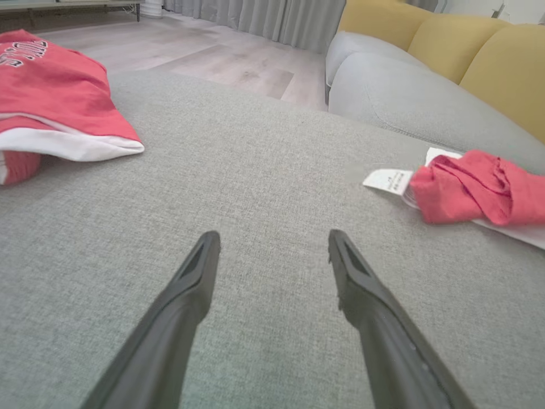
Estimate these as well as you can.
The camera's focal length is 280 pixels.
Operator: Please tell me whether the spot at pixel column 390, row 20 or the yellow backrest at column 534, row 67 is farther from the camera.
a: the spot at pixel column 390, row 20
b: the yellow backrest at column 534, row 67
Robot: a
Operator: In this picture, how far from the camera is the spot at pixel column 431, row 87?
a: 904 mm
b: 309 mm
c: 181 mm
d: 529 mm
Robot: a
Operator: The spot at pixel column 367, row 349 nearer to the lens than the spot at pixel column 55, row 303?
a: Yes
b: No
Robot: a
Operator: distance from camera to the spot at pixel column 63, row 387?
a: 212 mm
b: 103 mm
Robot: b
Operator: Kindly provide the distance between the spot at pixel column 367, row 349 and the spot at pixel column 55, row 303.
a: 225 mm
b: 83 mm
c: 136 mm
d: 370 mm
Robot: c
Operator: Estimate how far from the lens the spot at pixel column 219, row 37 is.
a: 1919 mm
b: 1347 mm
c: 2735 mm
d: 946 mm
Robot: c
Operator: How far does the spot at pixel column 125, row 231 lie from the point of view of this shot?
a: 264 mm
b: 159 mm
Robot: b
